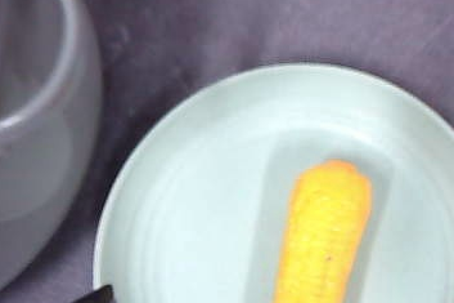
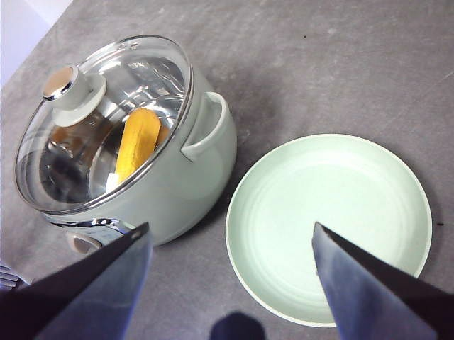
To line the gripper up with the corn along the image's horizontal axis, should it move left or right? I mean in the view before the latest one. right
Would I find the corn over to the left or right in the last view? left
